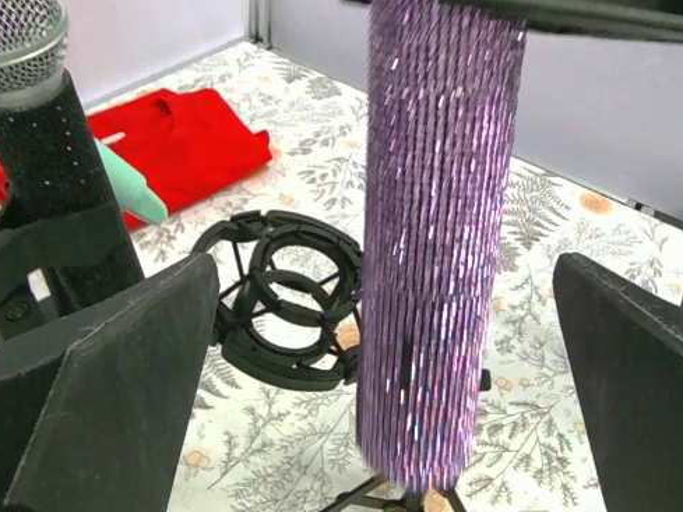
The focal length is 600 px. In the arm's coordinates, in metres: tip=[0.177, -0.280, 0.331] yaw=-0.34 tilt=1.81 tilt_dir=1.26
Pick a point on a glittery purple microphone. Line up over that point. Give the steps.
Glittery purple microphone: pixel (446, 50)
Where the gripper would land: (371, 362)
Offset right in the image ~ 0.006 m
Offset up in the image ~ 0.021 m
Image right, in the arm's axes = (cos(yaw), sin(yaw)) = (cos(-0.34), sin(-0.34)) = (0.943, -0.333)
Image up, in the arm's axes = (-sin(yaw), cos(yaw)) = (0.333, 0.943)
Move = offset right * image right + offset up * image up = 0.006 * (0.943, -0.333) + 0.021 * (0.333, 0.943) = (0.013, 0.018) m
Target = tip + move = (0.177, -0.280) + (0.013, 0.018) = (0.190, -0.262) m
Distance to move = sqrt(0.013**2 + 0.018**2) = 0.022 m
Lined up already (within 0.02 m)? 0.022 >= 0.02, so no
